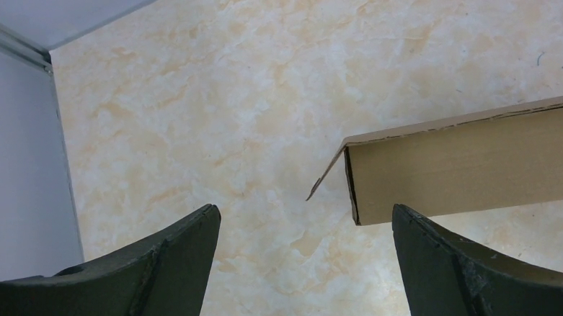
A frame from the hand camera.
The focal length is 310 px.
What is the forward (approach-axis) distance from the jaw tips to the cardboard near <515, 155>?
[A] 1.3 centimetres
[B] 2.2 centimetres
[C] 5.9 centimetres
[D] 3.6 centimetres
[C]
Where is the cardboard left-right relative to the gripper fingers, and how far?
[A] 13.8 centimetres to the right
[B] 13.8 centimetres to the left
[A]
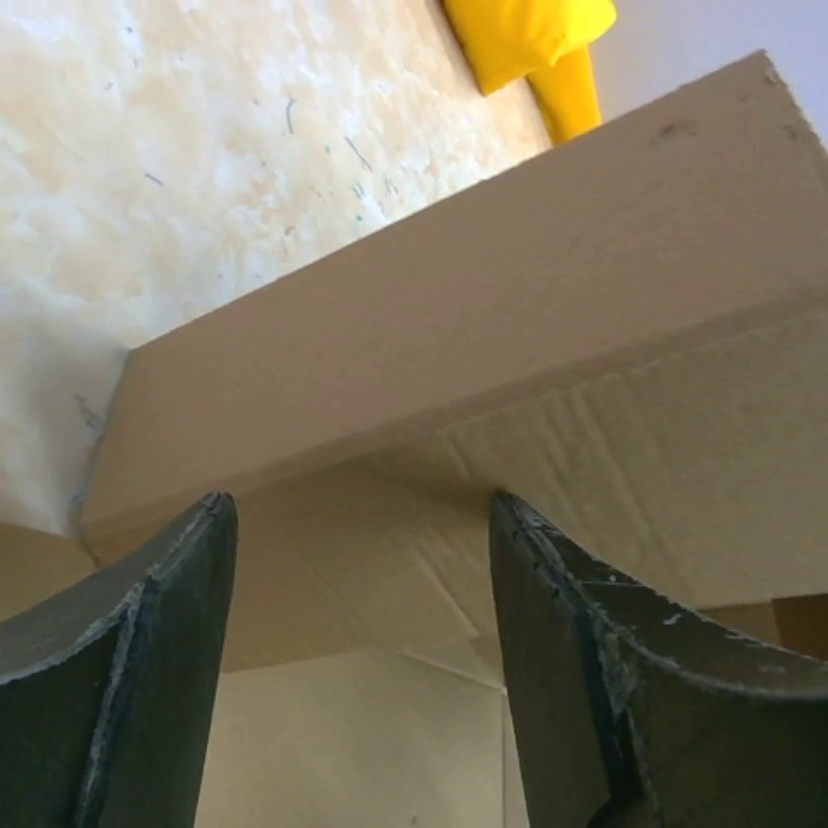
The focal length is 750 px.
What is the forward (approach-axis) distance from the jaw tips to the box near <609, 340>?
0.8 centimetres
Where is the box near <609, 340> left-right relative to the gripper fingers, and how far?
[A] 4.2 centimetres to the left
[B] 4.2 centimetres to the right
[B]
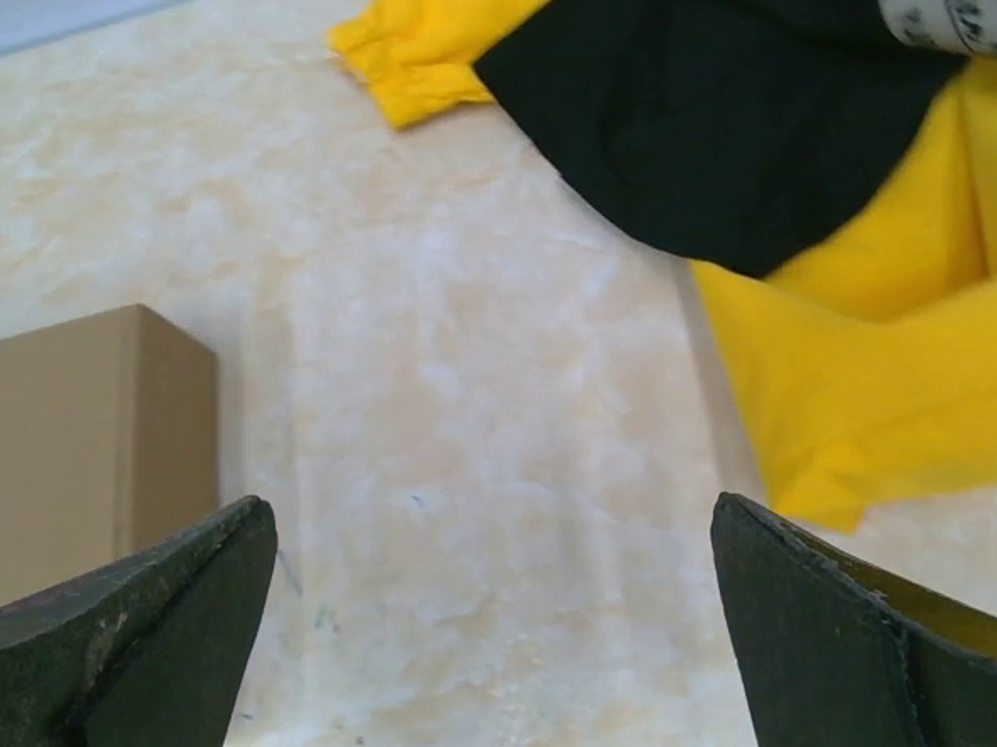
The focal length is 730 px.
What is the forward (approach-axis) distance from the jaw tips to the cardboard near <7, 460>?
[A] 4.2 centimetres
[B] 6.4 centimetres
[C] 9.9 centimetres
[C]
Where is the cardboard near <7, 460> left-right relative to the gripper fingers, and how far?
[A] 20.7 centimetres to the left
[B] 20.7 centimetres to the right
[A]
